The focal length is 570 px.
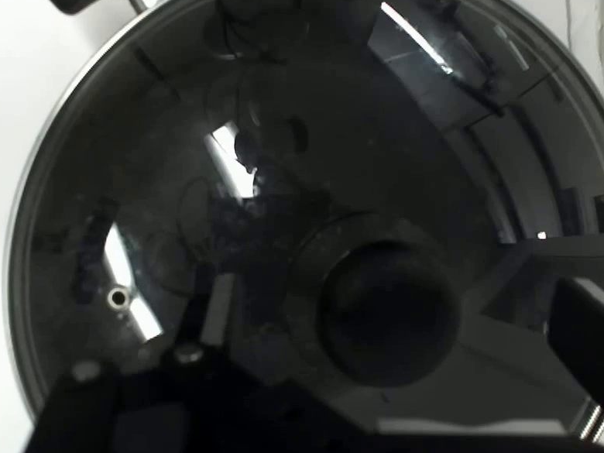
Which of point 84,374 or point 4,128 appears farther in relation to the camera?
point 4,128

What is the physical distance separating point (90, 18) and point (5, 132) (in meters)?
0.075

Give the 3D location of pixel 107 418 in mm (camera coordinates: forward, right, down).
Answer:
(95, -33, 32)

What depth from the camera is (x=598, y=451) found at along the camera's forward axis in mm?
94

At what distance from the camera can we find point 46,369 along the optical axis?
0.622ft

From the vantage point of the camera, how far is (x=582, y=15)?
0.337m

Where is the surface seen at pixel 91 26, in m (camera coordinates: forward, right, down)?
(0.304, -0.113, -0.107)

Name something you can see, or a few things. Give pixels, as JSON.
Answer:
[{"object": "lid", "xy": [333, 107]}]

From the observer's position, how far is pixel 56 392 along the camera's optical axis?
101mm

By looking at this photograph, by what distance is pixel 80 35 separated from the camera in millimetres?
303

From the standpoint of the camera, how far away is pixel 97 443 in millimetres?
89

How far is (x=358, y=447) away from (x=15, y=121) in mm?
283

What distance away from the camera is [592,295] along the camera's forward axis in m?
0.147

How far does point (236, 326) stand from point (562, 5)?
31.0 centimetres

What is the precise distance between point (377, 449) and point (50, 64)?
0.288 metres

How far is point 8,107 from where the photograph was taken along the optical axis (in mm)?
299

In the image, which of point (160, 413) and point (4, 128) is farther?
point (4, 128)
